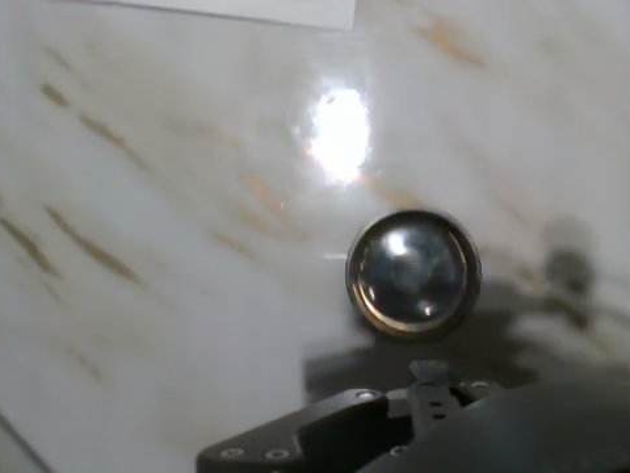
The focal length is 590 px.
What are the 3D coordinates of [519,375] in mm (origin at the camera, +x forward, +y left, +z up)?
(355, -123, -83)

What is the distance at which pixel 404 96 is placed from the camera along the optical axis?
354mm

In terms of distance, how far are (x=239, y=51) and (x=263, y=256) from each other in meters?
0.12

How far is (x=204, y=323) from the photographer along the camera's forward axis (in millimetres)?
365

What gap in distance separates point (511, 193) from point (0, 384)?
1.094 ft

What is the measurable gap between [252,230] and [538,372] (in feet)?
0.63

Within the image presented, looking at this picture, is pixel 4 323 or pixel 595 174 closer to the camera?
pixel 595 174

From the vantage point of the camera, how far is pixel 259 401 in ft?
1.20

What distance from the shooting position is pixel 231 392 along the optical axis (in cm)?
36.6

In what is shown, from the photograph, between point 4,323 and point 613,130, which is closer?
point 613,130

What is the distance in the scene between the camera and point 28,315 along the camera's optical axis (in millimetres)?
371

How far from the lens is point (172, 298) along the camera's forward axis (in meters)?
0.37

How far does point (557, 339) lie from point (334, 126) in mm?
185

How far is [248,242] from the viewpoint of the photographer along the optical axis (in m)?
0.36

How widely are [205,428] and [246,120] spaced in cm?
19.0

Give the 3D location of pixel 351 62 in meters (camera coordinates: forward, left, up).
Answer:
(0.355, -0.022, 0.104)

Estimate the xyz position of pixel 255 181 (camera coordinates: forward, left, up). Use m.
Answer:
(0.360, 0.036, 0.033)

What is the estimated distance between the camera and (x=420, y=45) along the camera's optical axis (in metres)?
0.35

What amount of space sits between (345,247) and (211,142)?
103mm

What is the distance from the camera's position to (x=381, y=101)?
1.163ft
